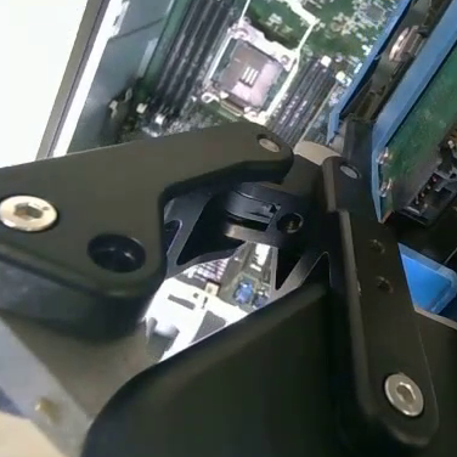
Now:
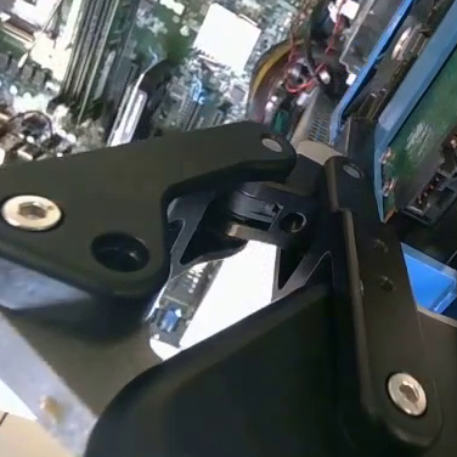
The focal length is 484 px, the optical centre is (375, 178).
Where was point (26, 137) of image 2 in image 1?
hidden
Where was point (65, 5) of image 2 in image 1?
[274, 87]
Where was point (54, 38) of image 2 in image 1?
[259, 111]
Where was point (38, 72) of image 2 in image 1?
hidden
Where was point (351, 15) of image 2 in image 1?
out of view
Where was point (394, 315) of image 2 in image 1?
on the gripper
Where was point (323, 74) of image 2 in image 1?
out of view
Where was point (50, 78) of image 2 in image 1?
hidden
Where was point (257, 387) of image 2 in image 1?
on the gripper
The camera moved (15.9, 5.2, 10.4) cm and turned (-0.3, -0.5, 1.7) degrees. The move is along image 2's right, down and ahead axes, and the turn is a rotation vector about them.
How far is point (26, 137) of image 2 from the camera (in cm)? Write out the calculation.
In image 1: hidden, so can't triangulate
Estimated depth ≈ 45.9 cm
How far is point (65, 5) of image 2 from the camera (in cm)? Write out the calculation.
In image 1: (274, 87)
Lens distortion: too large to triangulate
Estimated depth ≈ 40.5 cm
